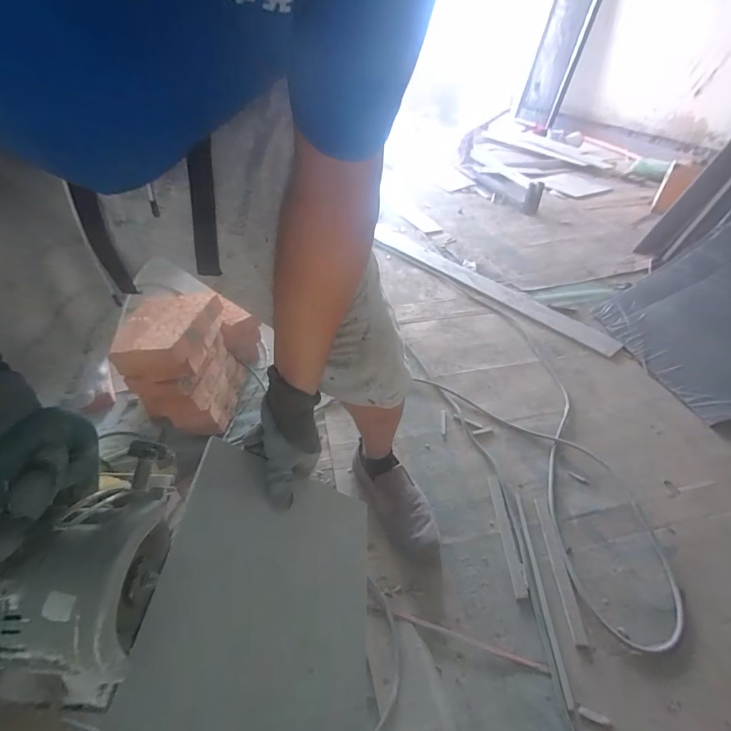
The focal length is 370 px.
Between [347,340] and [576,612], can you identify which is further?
[576,612]

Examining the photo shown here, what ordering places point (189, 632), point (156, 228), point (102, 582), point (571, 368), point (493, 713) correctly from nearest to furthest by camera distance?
point (102, 582), point (156, 228), point (189, 632), point (493, 713), point (571, 368)

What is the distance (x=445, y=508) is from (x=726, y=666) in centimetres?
52.3

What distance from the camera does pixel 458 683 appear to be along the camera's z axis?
0.577 meters

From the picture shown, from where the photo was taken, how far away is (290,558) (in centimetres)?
50.6

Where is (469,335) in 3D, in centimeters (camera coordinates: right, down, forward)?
(34.7, -10.2, 124.4)

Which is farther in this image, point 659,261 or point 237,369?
point 659,261

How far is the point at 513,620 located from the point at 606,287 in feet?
4.308

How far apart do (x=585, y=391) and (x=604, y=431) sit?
134mm

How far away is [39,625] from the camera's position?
0.236 meters

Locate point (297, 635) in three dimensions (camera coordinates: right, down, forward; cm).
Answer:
(-8.8, 34.7, 47.8)

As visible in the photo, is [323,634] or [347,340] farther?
[323,634]

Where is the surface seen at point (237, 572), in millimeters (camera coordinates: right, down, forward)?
(-168, 270, 486)

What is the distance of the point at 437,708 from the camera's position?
549 mm

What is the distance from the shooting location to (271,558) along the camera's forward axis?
50.1 centimetres

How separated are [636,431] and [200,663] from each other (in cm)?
102.9

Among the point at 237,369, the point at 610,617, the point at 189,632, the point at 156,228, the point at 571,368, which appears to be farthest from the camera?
the point at 571,368

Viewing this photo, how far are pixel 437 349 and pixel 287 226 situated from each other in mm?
893

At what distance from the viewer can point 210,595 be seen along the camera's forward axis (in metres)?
0.467

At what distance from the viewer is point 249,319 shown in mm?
1097

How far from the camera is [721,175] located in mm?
1251

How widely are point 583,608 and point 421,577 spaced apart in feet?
0.936

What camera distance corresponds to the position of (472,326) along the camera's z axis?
127.3 centimetres
